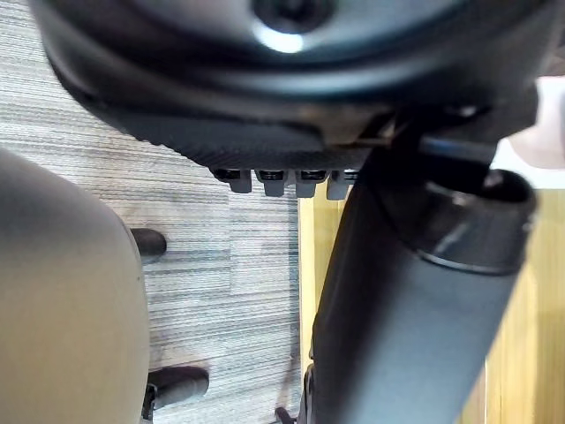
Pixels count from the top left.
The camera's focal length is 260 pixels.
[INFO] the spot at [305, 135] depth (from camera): 5 centimeters.
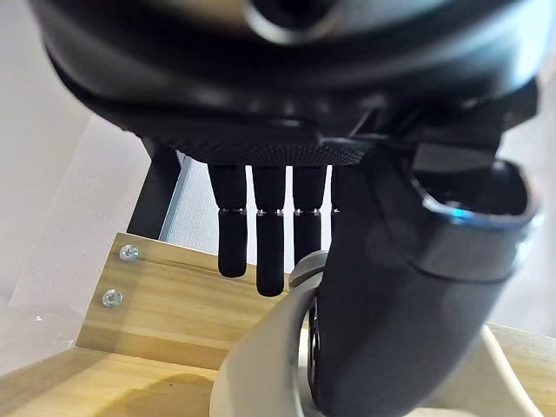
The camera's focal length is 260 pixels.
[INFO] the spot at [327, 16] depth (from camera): 4 centimeters.
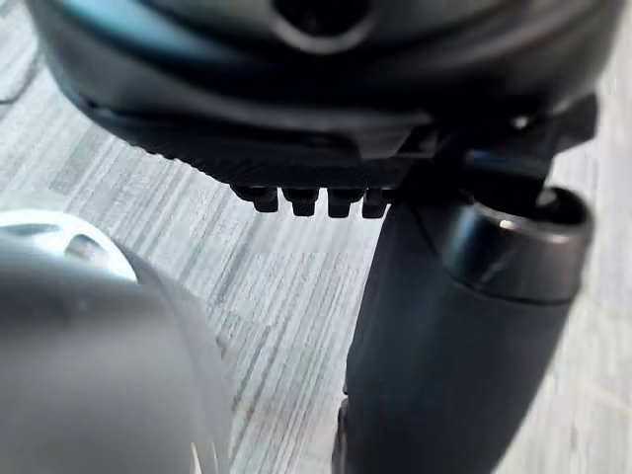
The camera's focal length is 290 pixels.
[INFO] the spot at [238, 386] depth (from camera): 50 centimeters.
